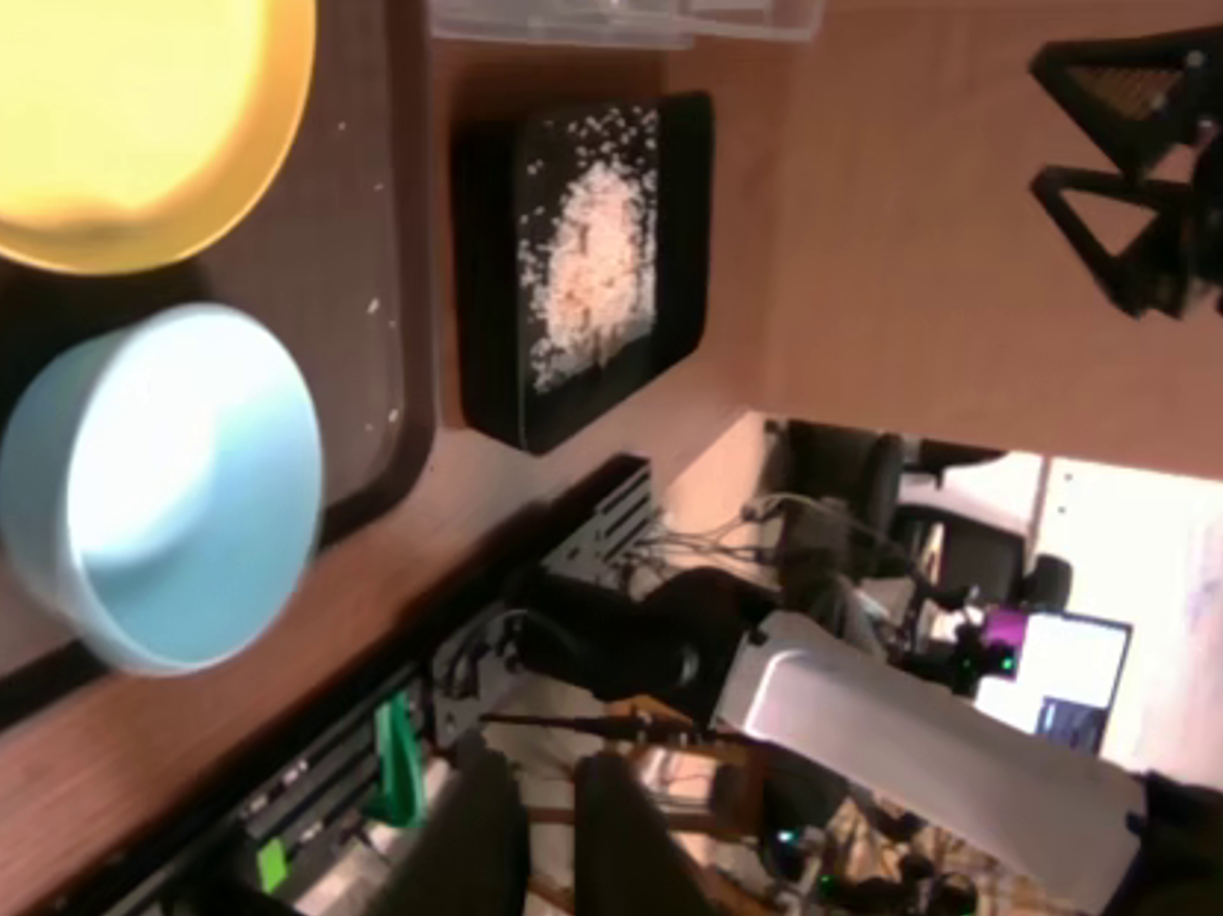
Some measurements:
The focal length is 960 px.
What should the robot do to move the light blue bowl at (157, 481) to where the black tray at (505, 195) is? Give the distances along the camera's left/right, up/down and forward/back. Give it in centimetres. right by 12.7 / up by 13.9 / forward by 11.3
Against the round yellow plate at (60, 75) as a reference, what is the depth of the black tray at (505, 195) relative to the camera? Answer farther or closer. farther
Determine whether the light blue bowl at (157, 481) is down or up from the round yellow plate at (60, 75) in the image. down
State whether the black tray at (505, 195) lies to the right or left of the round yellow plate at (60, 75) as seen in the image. right
